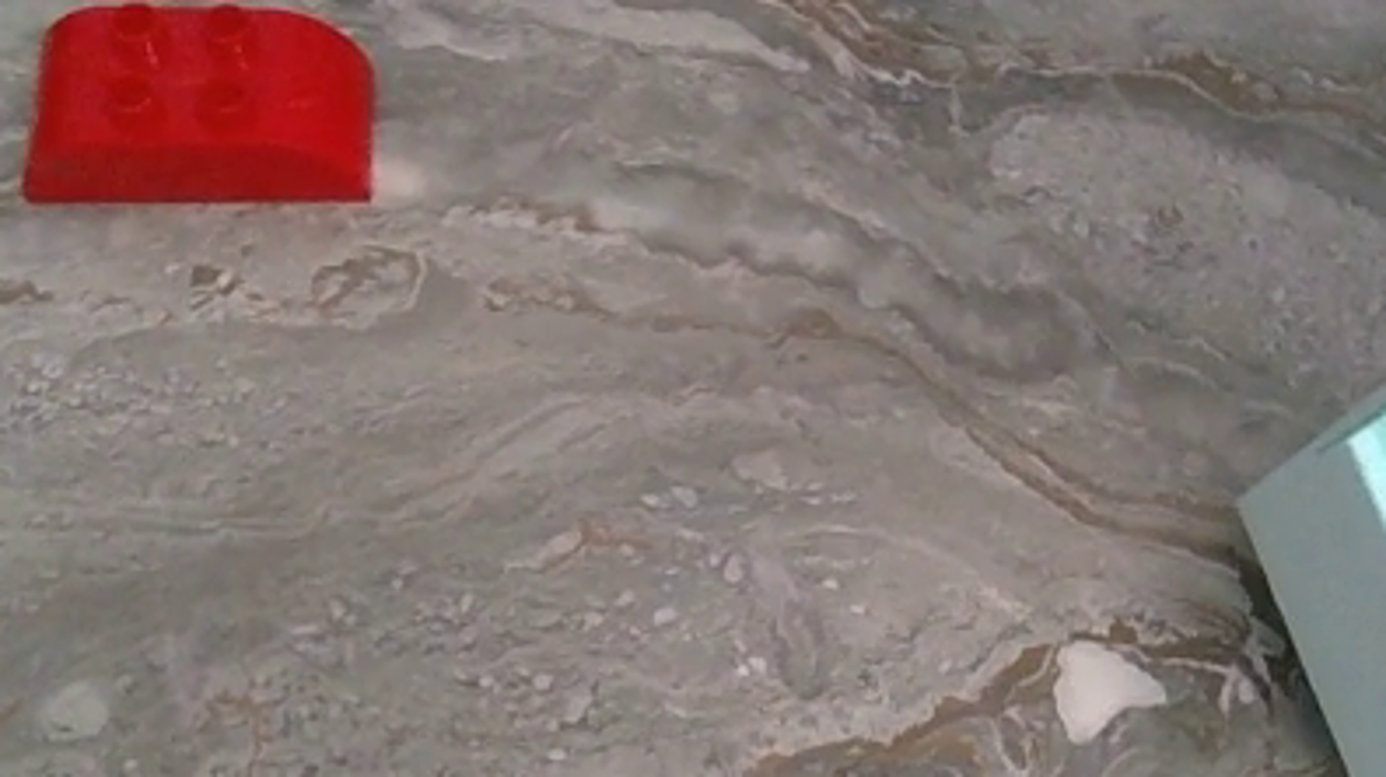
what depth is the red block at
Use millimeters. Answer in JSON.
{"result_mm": 253}
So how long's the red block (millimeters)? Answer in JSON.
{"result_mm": 60}
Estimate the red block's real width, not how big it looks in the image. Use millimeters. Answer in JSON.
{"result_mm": 36}
